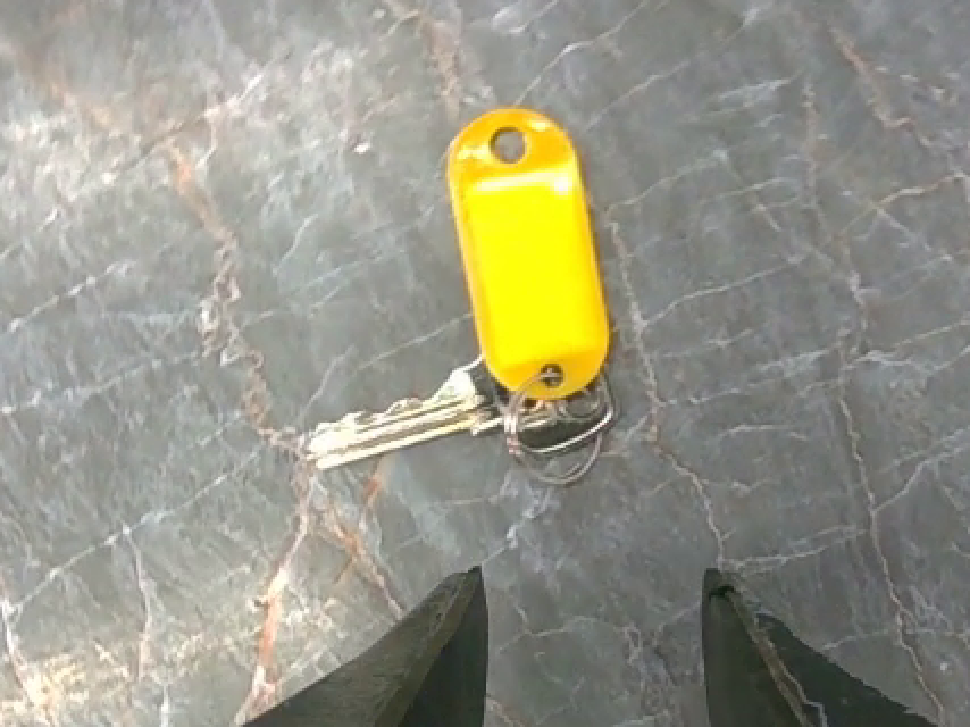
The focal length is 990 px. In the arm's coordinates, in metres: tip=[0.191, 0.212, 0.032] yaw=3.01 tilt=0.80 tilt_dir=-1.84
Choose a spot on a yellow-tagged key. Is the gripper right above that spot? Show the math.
Yellow-tagged key: pixel (519, 198)
Spot straight below the gripper: (574, 560)
Gap right in the picture: about -0.009 m
Gap up in the picture: about 0.061 m
Picture right, in the arm's axes = (cos(yaw), sin(yaw)) = (cos(3.01), sin(3.01)) = (-0.991, 0.131)
Picture up, in the arm's axes = (-sin(yaw), cos(yaw)) = (-0.131, -0.991)
Move = gap right * picture right + gap up * picture up = -0.009 * (-0.991, 0.131) + 0.061 * (-0.131, -0.991) = (0.001, -0.062) m
Goal = tip + move = (0.191, 0.212) + (0.001, -0.062) = (0.192, 0.150) m
Distance to move = sqrt(0.001^2 + (-0.062)^2) = 0.062 m
Lined up (within 0.02 m)? 0.062 >= 0.02, so no
